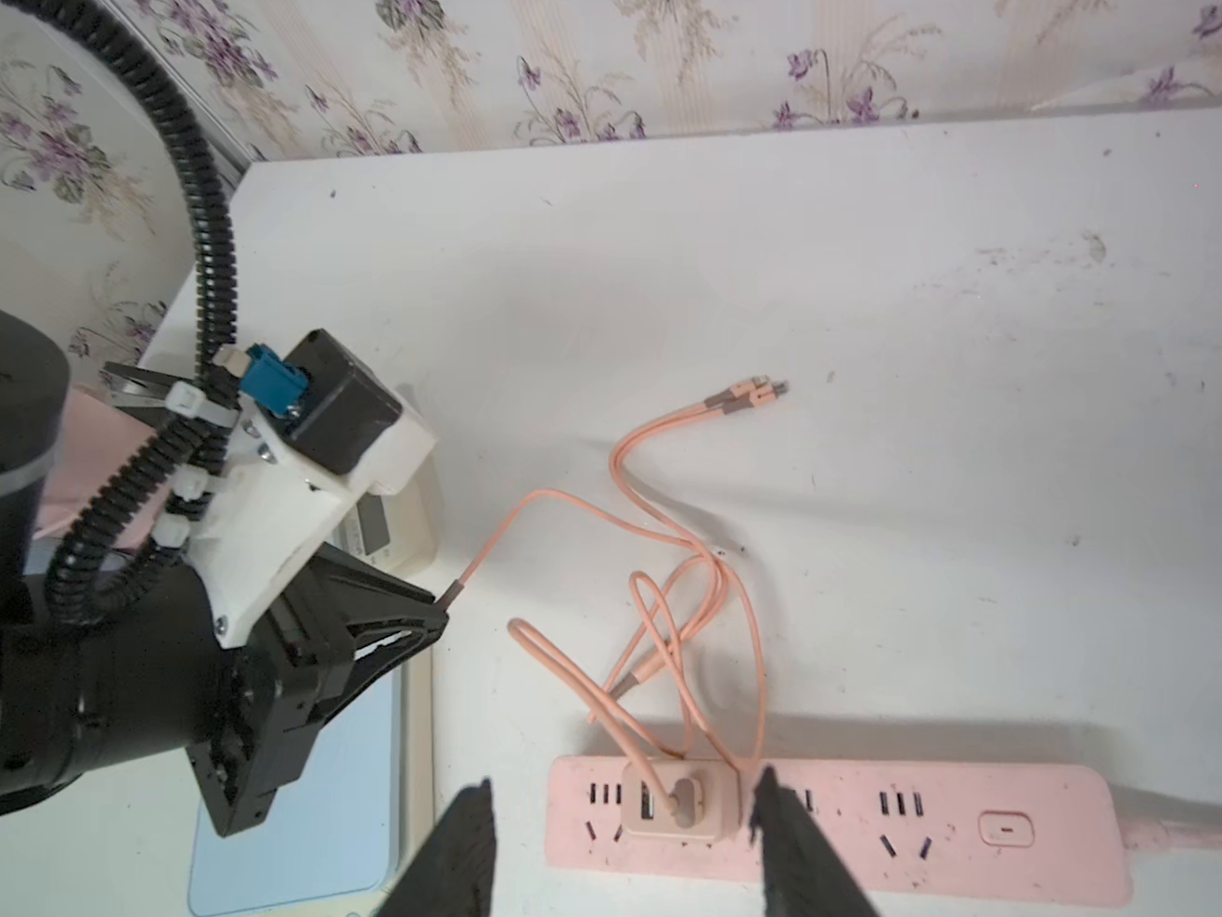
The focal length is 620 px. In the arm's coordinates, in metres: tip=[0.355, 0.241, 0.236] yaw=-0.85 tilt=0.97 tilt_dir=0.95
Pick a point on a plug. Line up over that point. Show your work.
Plug: pixel (699, 781)
Where the gripper would land: (770, 812)
Error right in the picture ≈ -0.027 m
Error up in the picture ≈ 0.010 m
Picture right, in the arm's axes = (cos(yaw), sin(yaw)) = (cos(-0.85), sin(-0.85)) = (0.660, -0.751)
Picture up, in the arm's axes = (-sin(yaw), cos(yaw)) = (0.751, 0.660)
Move = error right × picture right + error up × picture up = -0.027 × (0.660, -0.751) + 0.010 × (0.751, 0.660) = (-0.010, 0.027) m
New position = tip + move = (0.355, 0.241) + (-0.010, 0.027) = (0.345, 0.268) m
Distance to move = √((-0.010)² + 0.027²) = 0.029 m
Already lined up (within 0.02 m)? 0.029 ≥ 0.02, so no
